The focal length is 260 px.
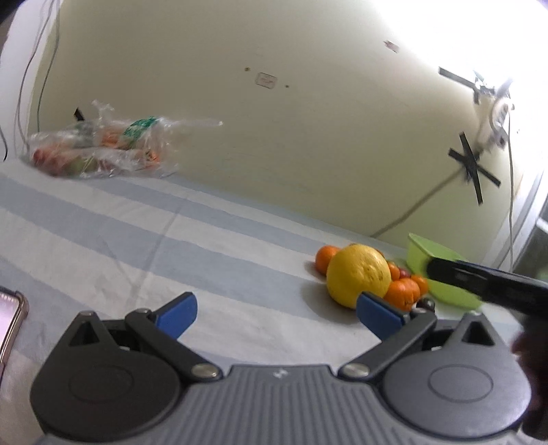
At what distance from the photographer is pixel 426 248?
473 millimetres

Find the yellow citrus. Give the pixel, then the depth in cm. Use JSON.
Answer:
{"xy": [358, 281], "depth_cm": 23.7}

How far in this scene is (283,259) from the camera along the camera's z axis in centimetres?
31.1

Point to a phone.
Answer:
(9,318)

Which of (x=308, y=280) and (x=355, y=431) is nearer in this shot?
(x=355, y=431)

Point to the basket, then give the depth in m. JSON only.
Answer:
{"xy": [420, 257], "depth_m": 0.399}

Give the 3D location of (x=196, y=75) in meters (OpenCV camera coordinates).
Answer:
(-0.157, -0.295, 0.392)

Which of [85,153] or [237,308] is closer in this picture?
[237,308]

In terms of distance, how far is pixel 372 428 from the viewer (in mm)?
38

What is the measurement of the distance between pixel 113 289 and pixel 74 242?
76mm

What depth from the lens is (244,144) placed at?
45.8cm

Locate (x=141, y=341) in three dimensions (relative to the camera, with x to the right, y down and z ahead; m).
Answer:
(-0.048, 0.037, 0.073)

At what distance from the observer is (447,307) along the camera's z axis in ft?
1.104

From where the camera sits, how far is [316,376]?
5.8cm

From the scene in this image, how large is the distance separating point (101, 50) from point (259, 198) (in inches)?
19.63

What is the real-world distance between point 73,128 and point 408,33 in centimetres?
66.8

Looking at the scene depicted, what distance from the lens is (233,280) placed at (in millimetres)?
238

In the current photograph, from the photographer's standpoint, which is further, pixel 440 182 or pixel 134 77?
pixel 440 182

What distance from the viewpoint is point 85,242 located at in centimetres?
19.2

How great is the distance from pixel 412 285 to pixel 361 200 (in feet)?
0.882
